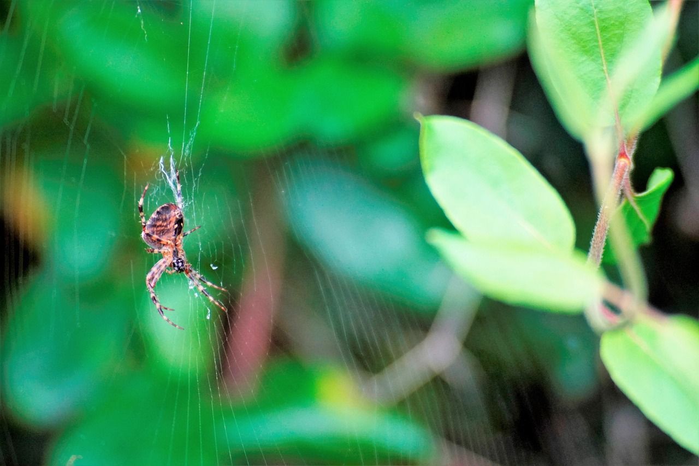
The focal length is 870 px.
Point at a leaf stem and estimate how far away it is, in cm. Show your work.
Position in the image: (609, 206)
Opposite edges: (591, 262), (625, 145)
Size in pixels = √((625 - 591)² + (262 - 145)²) = 122 px
True size ≈ 2.4 cm
Depth = focal length × true size / size in pixels = 870 × 2.4 / 122 = 17.1 cm
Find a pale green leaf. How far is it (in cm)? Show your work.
Position in the image: (521, 273)
Opposite edges: (428, 240), (598, 294)
Size in pixels = √((598 - 428)² + (294 - 240)²) = 178 px
True size ≈ 3.2 cm
Depth = focal length × true size / size in pixels = 870 × 3.2 / 178 = 15.6 cm
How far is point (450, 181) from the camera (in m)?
0.18
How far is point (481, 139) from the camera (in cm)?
17.8
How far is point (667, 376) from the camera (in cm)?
16.9
